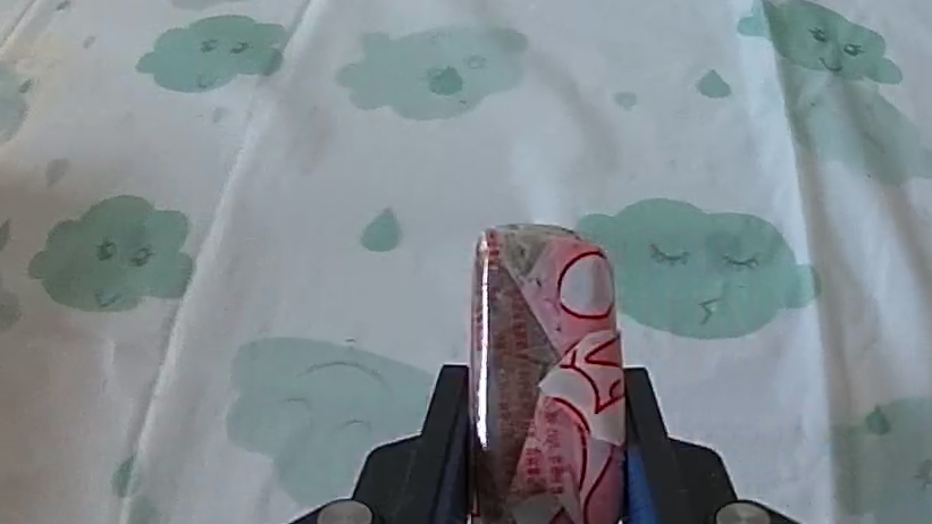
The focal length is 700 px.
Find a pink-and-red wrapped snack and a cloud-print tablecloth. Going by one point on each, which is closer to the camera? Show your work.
Pink-and-red wrapped snack: at (546, 390), depth ≈ 10.1 cm
Cloud-print tablecloth: at (893, 120), depth ≈ 22.6 cm
Comparison: 10.1 < 22.6
Closer: pink-and-red wrapped snack
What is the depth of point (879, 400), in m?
0.17
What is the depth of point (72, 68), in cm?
24.7
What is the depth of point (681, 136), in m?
0.22
